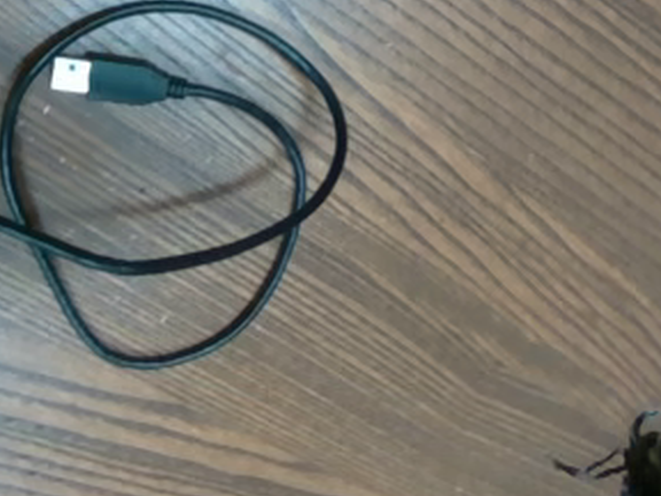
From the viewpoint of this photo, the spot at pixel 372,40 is 30 centimeters away.
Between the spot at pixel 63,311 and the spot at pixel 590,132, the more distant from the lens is the spot at pixel 590,132.
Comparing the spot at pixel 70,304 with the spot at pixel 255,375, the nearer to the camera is the spot at pixel 70,304.
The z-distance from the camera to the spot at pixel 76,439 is 31 centimeters.
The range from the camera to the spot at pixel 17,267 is 28 centimeters.
